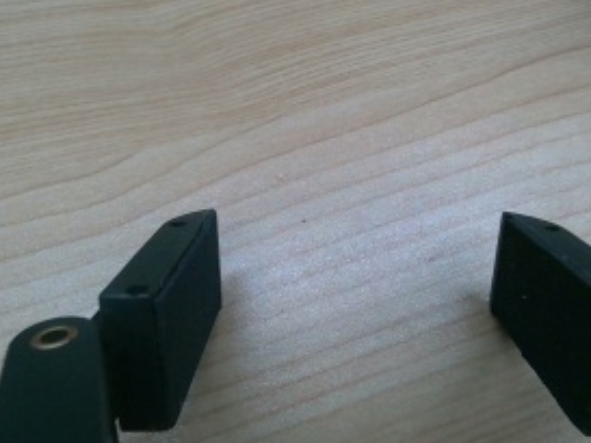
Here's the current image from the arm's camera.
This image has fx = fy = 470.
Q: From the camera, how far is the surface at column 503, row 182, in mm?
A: Maybe 123 millimetres.
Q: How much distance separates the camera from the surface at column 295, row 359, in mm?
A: It's 102 millimetres away.
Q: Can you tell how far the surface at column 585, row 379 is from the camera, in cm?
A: Roughly 6.8 centimetres.
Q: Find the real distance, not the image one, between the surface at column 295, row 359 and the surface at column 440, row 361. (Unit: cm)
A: Estimated: 3.1 centimetres.
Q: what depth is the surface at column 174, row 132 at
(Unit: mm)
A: That's 134 millimetres.
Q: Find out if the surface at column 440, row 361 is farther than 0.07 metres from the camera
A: yes
